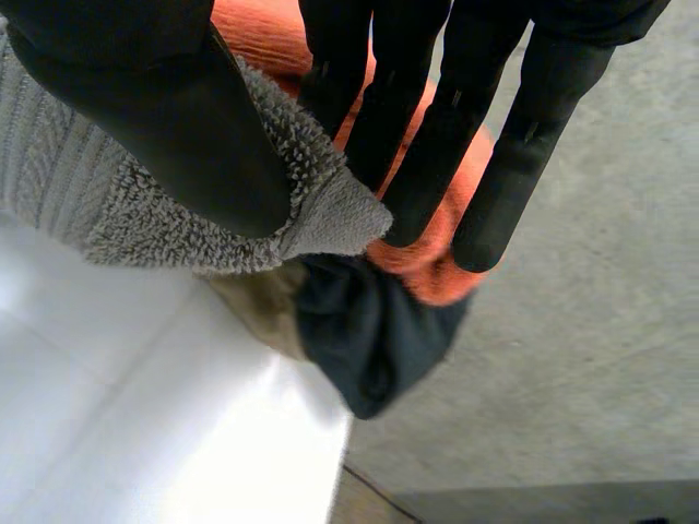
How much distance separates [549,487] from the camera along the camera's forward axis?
1.029 m

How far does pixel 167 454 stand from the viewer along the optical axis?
182 millimetres

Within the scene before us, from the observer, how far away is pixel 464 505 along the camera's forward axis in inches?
45.76

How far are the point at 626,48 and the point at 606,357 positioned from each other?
0.530m

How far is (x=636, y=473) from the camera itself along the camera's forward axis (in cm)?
93.7

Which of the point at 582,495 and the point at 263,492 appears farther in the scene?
the point at 582,495

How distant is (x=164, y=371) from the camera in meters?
0.200

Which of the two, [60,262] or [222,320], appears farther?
[222,320]

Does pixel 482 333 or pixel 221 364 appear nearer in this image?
pixel 221 364

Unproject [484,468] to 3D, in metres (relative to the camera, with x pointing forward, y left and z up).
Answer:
(1.044, -0.339, -0.515)

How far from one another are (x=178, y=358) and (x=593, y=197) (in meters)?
0.634

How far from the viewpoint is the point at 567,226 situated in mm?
667

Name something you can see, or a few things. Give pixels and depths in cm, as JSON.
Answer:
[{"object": "tan cloth", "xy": [257, 307], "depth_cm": 24.2}, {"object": "dark cloth", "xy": [371, 329], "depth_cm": 19.9}]

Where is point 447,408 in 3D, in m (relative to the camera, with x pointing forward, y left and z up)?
(0.949, -0.224, -0.333)

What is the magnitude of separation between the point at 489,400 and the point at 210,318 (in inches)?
32.13

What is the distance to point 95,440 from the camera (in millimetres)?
165

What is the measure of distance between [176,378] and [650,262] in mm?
731

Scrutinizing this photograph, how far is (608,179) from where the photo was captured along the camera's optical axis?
61.6 centimetres
